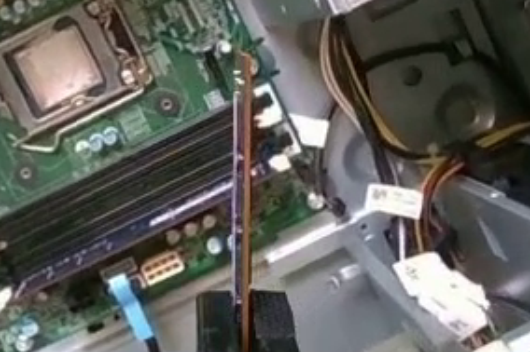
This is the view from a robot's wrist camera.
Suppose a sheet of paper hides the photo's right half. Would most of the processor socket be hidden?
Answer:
no
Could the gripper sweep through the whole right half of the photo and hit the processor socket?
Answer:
no
